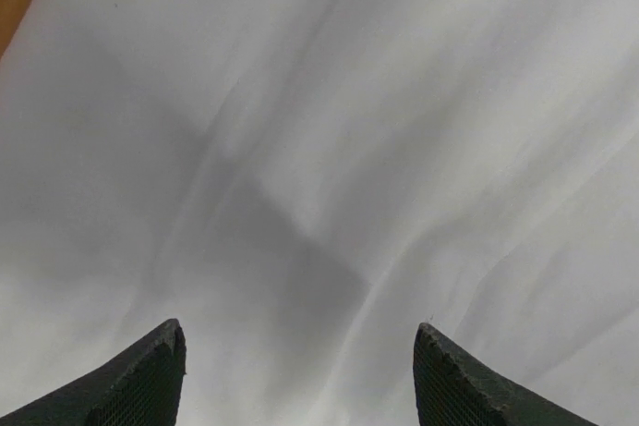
Input: Check whether the end effector's approach axis comes within 10 mm of the white cloth @ (334, 133).
Output: Nope.
Input: Along the gripper's forward direction, how far do the fingertips have left to the white cloth @ (334, 133) in mm?
Output: Roughly 41 mm ahead of the tips.
